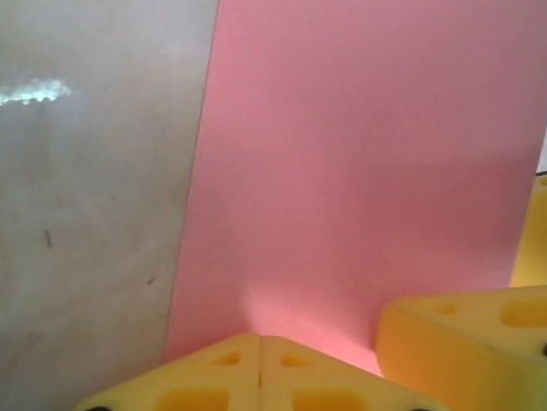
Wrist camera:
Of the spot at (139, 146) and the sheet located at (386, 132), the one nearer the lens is the spot at (139, 146).
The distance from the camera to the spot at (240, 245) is 9 cm.
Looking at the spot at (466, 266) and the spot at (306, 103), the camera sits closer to the spot at (306, 103).
